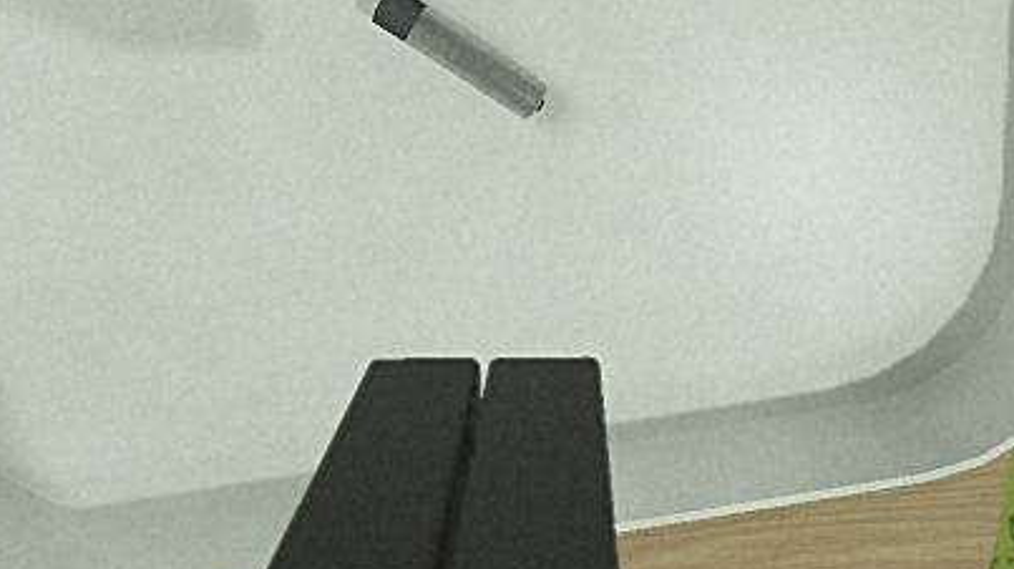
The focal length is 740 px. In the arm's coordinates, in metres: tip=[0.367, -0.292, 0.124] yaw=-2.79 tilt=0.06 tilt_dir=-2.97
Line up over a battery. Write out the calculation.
Battery: at (459, 51)
Going straight down, the gripper lands at: (501, 167)
Error right in the picture ≈ -0.009 m
Error up in the picture ≈ 0.031 m
Picture right, in the arm's axes = (cos(yaw), sin(yaw)) = (cos(-2.79), sin(-2.79)) = (-0.939, -0.344)
Picture up, in the arm's axes = (-sin(yaw), cos(yaw)) = (0.344, -0.939)
Move = error right · picture right + error up · picture up = -0.009 · (-0.939, -0.344) + 0.031 · (0.344, -0.939) = (0.019, -0.026) m
Goal = tip + move = (0.367, -0.292) + (0.019, -0.026) = (0.386, -0.318) m
Distance to move = √(0.019² + (-0.026)²) = 0.032 m
Lined up to begin with (within 0.02 m)? 0.032 ≥ 0.02, so no
